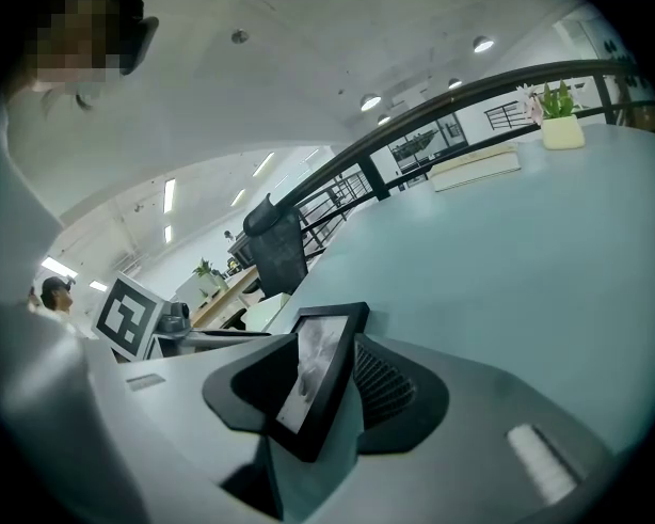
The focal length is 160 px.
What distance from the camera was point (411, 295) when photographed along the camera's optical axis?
0.153m

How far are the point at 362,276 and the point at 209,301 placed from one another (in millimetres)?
1335

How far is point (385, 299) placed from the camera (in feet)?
0.560

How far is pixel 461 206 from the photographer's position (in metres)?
0.221

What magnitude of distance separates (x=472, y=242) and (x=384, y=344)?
0.543ft

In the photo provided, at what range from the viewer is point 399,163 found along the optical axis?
513.4cm

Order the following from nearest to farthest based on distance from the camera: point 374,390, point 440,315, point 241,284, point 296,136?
point 374,390, point 440,315, point 241,284, point 296,136

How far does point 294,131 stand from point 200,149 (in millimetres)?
1965

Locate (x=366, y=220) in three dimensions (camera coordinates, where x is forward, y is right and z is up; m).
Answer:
(0.467, 0.117, 0.125)

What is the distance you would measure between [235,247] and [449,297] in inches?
66.84

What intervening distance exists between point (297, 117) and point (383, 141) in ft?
11.109

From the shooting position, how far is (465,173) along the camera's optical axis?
26.5cm

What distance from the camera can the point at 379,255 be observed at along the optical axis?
10.15 inches

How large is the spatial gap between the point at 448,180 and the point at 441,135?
6.722m

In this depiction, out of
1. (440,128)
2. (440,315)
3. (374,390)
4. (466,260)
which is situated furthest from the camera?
(440,128)

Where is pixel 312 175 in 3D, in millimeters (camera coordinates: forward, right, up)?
(738, -78, 430)

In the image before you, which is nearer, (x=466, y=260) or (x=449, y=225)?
(x=466, y=260)

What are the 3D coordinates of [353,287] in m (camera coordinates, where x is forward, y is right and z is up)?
(0.226, 0.037, -0.037)

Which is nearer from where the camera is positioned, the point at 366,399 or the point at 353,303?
the point at 366,399

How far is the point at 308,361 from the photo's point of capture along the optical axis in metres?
0.149

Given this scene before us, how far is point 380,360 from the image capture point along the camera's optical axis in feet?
0.251

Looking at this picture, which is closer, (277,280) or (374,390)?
(374,390)

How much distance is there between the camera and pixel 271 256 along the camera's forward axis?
3.056ft
